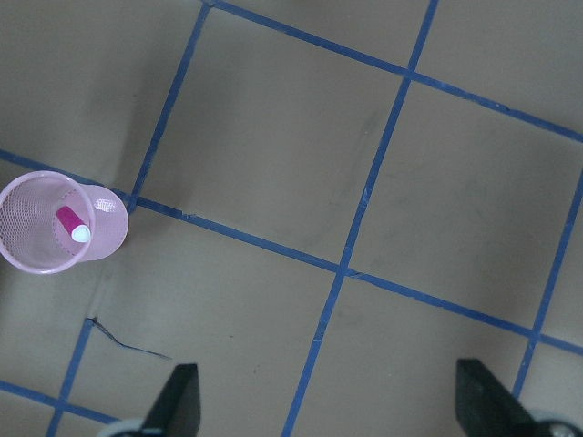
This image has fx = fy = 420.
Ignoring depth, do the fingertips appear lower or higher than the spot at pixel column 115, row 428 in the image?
In the image, the fingertips appear higher than the spot at pixel column 115, row 428.

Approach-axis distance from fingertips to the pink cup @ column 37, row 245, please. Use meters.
I'd say 0.26 m.

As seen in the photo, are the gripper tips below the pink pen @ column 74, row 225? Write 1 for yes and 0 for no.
1.

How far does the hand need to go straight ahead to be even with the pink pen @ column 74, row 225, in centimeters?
It's 22 cm.

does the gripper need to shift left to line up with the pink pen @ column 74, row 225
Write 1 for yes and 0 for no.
1

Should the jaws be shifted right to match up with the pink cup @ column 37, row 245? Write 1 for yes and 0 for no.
0

